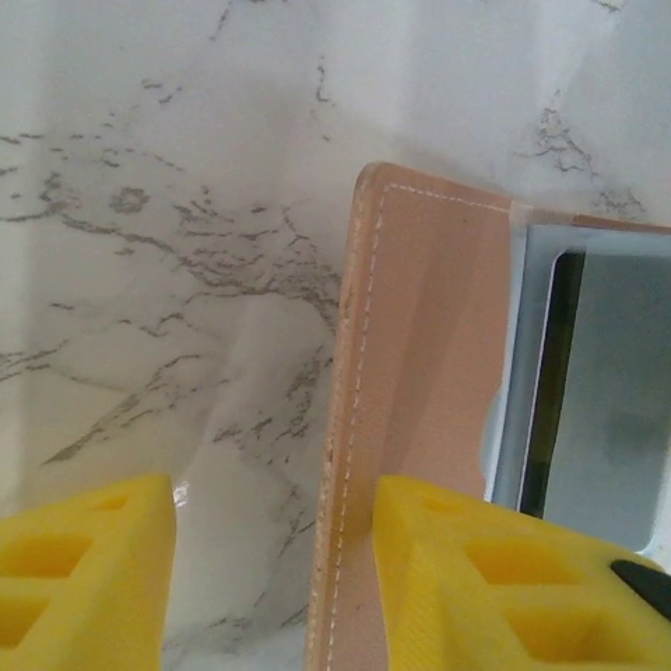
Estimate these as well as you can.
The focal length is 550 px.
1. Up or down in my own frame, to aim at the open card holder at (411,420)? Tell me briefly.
Nudge it up.
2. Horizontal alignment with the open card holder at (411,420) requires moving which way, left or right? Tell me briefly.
The open card holder at (411,420)? right.
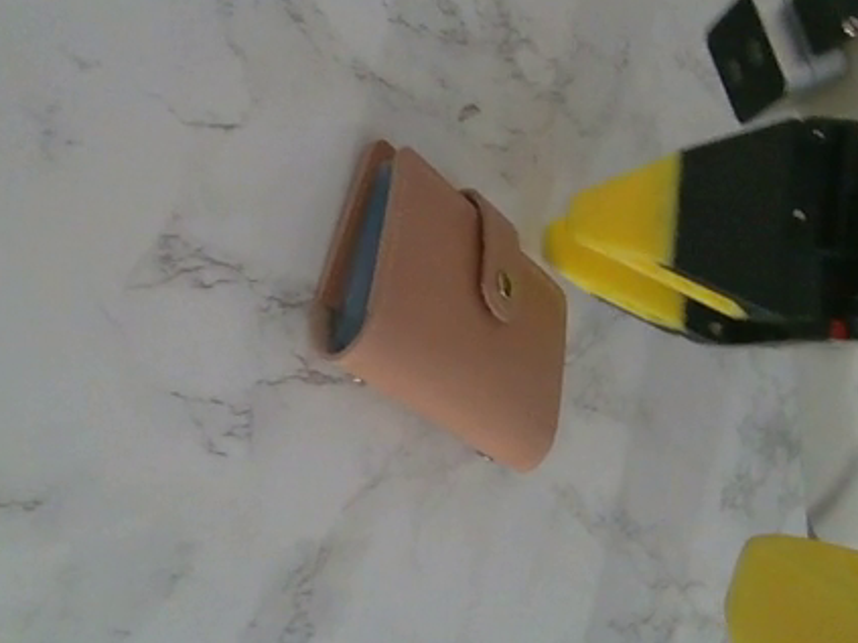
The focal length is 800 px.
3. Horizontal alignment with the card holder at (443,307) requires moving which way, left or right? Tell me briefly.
The card holder at (443,307)? right.
